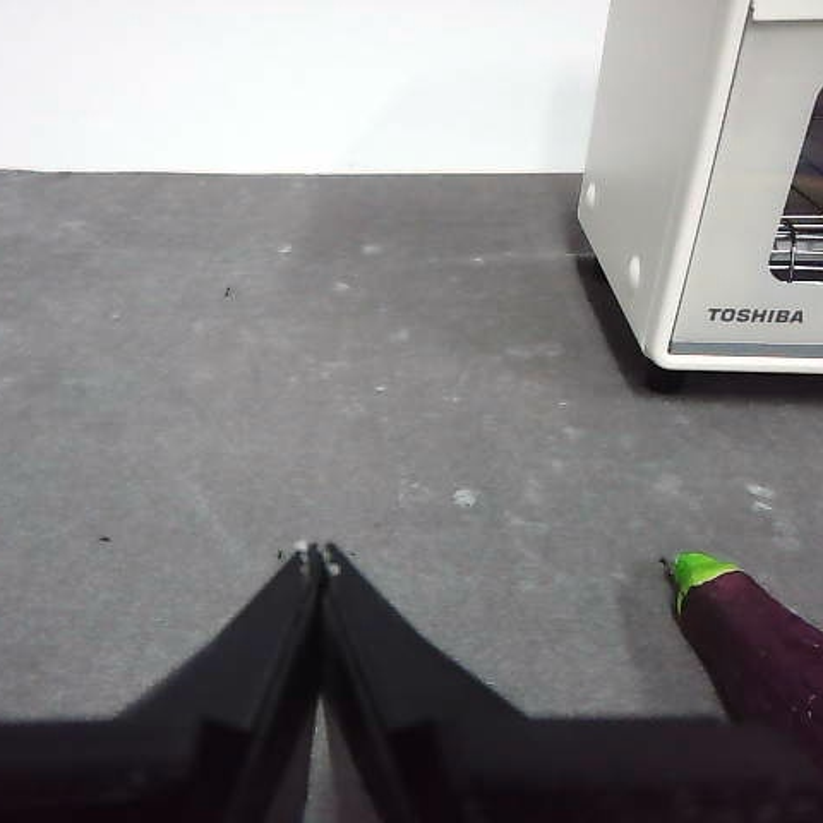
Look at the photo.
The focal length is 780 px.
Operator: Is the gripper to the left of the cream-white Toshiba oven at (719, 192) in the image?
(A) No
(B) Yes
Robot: B
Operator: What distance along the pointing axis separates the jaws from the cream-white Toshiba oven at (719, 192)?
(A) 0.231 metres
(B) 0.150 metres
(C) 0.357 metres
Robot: A
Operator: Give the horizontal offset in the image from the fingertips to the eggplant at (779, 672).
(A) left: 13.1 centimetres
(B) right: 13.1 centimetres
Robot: B
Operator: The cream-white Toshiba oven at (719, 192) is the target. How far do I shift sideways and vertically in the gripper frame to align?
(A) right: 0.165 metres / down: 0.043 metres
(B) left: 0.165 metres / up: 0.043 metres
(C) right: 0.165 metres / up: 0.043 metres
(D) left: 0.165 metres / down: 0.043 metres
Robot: C
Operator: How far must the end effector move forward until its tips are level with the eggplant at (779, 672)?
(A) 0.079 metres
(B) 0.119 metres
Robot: A
